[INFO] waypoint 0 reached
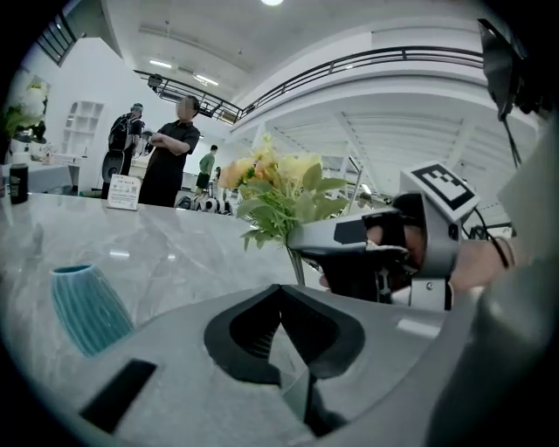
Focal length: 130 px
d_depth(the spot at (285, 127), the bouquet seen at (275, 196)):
9.4 feet
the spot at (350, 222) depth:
0.3 feet
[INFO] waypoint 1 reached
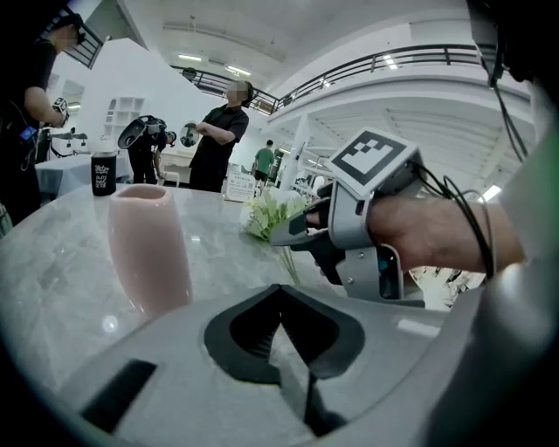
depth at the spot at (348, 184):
0.4 feet
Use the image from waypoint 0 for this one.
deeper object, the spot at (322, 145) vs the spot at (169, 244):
the spot at (322, 145)
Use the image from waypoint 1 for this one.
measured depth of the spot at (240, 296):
0.2 feet
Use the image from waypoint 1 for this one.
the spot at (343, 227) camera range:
0.4 feet
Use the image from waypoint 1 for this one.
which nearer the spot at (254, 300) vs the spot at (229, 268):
the spot at (254, 300)
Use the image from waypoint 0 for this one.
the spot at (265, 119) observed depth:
8.3 feet
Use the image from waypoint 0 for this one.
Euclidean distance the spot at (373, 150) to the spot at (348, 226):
11.9 feet
